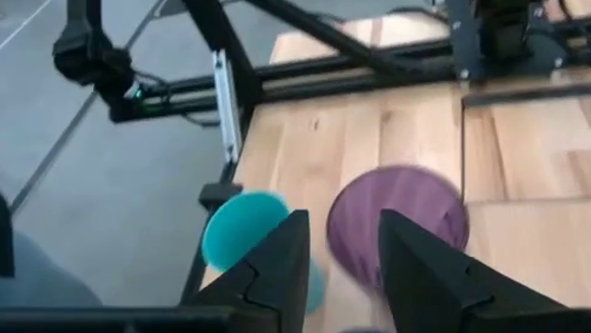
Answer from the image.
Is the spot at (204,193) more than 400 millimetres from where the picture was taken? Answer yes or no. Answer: Yes
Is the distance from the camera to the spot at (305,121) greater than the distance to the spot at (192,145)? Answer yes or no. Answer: No
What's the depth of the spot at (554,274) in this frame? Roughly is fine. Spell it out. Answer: Two hundred ninety-nine millimetres
